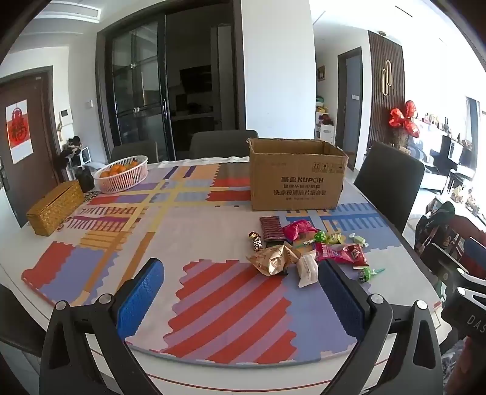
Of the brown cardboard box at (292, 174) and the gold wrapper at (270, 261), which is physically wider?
the brown cardboard box
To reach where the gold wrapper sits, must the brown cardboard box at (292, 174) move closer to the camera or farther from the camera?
closer
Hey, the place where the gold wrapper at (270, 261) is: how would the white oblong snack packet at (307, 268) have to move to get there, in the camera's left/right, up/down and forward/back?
left 6.5 cm, up 1.9 cm and back 1.1 cm
